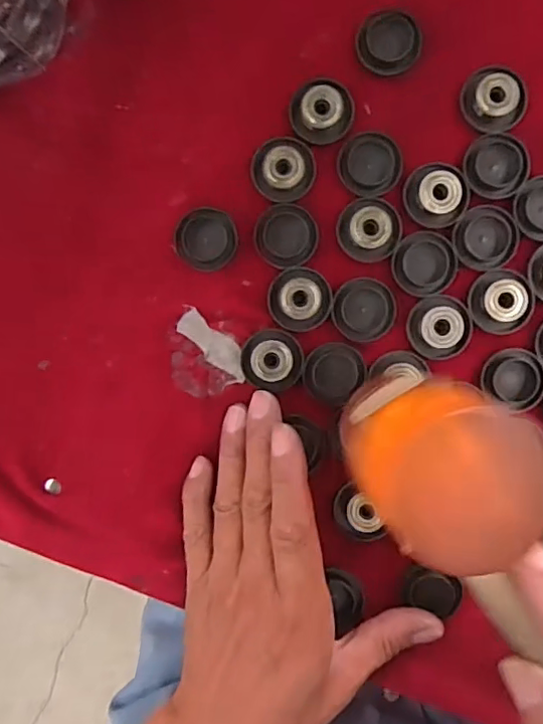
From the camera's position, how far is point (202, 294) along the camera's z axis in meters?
0.305

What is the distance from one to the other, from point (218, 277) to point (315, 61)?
0.126 metres

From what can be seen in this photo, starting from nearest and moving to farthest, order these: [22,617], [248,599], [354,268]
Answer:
[248,599], [354,268], [22,617]

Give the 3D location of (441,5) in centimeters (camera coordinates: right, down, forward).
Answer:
(9.1, -19.0, 30.2)

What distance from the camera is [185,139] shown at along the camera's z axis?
0.303 metres

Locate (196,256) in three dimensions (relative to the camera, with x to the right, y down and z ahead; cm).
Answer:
(-4.0, -5.6, 30.0)

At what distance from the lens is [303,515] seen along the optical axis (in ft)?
0.863

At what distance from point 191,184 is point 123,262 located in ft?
0.184

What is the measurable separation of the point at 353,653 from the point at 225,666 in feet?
0.212

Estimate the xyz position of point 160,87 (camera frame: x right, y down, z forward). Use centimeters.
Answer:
(-5.9, -14.6, 30.2)

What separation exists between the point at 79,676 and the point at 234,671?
1.012 meters

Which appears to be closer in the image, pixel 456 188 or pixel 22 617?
pixel 456 188

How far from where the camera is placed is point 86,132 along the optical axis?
302 mm

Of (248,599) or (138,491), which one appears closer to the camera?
(248,599)

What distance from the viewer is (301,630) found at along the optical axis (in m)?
0.260

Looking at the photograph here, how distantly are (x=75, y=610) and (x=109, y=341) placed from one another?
0.947m

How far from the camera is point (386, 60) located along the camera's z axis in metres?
0.293

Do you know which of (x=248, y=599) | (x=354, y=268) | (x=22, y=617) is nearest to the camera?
(x=248, y=599)

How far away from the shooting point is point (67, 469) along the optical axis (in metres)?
0.321

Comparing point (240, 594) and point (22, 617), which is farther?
point (22, 617)

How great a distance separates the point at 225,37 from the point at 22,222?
0.147m

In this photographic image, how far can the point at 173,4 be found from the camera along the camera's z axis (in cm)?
30.1

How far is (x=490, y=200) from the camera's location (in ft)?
0.974
